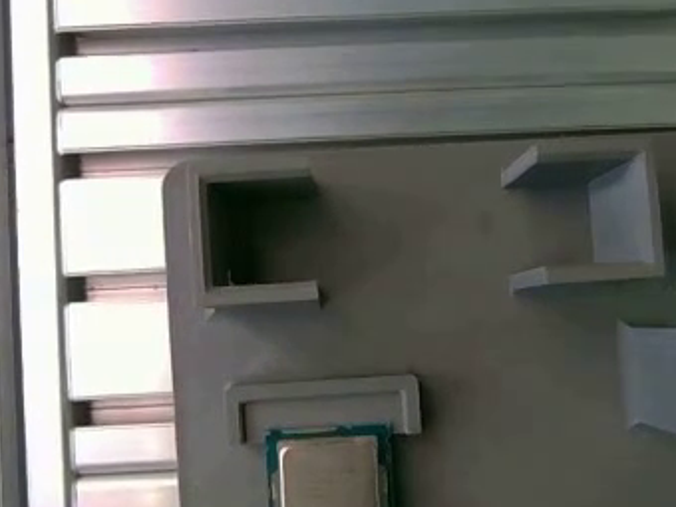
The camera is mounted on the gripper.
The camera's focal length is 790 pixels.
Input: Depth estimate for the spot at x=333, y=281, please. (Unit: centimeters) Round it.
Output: I'd estimate 25 centimeters.
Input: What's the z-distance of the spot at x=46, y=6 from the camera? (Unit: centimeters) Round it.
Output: 26 centimeters from the camera.
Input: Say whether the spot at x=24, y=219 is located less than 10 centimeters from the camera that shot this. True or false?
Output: false
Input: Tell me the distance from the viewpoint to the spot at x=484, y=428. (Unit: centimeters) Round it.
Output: Around 24 centimeters.
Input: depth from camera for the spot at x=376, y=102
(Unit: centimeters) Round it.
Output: Depth: 26 centimeters.
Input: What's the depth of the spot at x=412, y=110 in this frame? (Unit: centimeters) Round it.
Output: It's 26 centimeters away.
